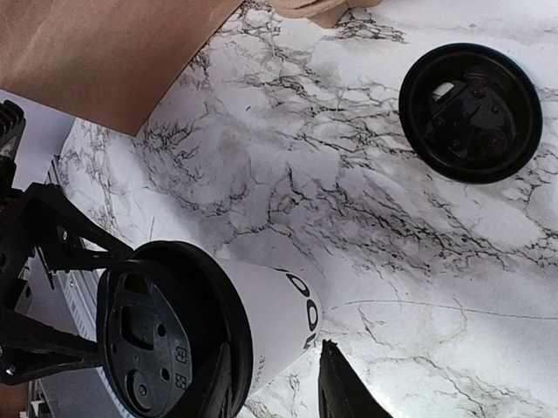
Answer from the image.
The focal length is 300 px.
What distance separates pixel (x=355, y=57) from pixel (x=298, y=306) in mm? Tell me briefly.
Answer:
It comes to 184 mm.
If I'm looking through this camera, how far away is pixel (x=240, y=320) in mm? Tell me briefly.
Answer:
Somewhere near 98 mm.
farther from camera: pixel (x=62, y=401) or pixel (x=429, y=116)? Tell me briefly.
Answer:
It would be pixel (x=62, y=401).
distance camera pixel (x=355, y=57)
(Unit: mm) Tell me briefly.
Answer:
The depth is 208 mm.
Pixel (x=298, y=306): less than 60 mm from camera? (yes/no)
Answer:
No.
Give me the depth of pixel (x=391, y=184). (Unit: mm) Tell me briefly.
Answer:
181 mm from the camera.
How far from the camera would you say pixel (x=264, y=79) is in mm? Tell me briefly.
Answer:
Roughly 252 mm.
